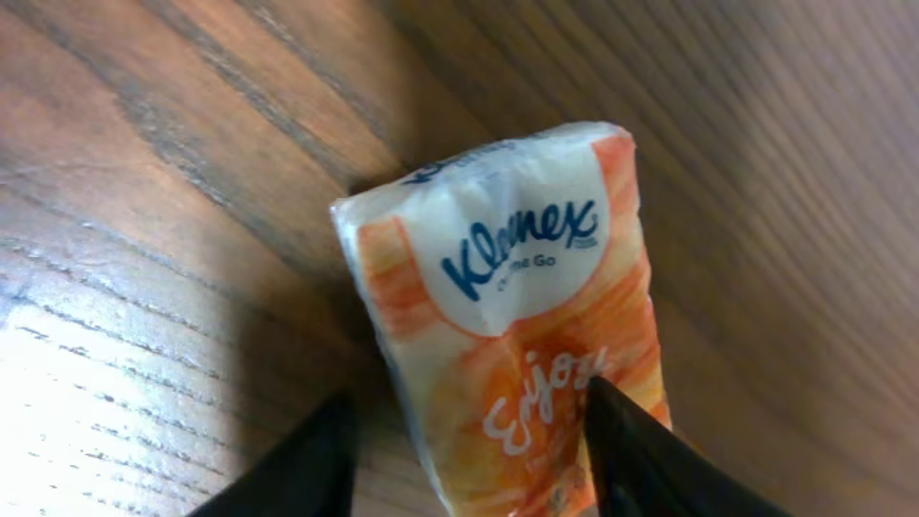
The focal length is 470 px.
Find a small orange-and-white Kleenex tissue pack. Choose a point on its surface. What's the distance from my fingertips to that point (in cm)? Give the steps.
Where the fingertips would meet: pixel (454, 427), depth ≈ 9.5 cm
Small orange-and-white Kleenex tissue pack: pixel (493, 244), depth ≈ 7.4 cm
Ahead = object depth - fingertip depth = 7.4 - 9.5 = -2.1 cm
Right of the fingertips ≈ 0.6 cm
Down from the fingertips ≈ -3.7 cm
Total distance = sqrt(ahead^2 + right^2 + down^2) = sqrt((-2.1)^2 + 0.6^2 + (-3.7)^2) = 4.3 cm
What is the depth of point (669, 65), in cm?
11.7
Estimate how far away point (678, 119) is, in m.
0.121
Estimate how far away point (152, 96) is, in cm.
7.8
